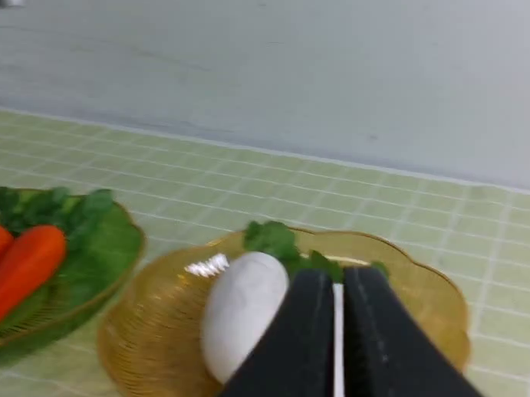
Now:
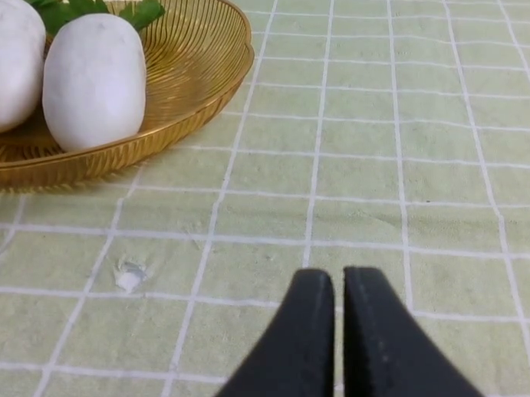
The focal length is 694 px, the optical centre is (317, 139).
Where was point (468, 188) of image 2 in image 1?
out of view
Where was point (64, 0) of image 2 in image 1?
[304, 254]
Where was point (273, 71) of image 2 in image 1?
[484, 353]
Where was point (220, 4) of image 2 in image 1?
[439, 278]
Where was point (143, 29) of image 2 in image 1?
hidden
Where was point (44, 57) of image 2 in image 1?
hidden
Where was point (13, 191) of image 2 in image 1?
out of view
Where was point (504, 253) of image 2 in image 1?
out of view
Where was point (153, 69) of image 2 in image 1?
hidden
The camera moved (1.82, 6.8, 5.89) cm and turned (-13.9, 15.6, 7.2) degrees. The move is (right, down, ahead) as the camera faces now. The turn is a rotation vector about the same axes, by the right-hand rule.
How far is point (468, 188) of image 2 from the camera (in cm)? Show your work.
In image 1: out of view, so can't triangulate
Depth by eye ≈ 38.1 cm
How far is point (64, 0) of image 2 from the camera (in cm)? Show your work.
In image 1: (304, 254)
Lens distortion: small
With the camera's turn undone = (304, 254) rotated by (13.9, -15.6, -7.2) degrees = (114, 98)
Disparity in y = 98 − 0 = 98 px
Pixels from centre = 98 − 139 = -41 px
Depth = (focal length × move down − pixels from centre × move ahead) / disparity = (694 × 6.8 − (-41) × 5.89) / 98 = (4719.2 − (-241.49)) / 98 = 4960.69 / 98 = 50.6 cm
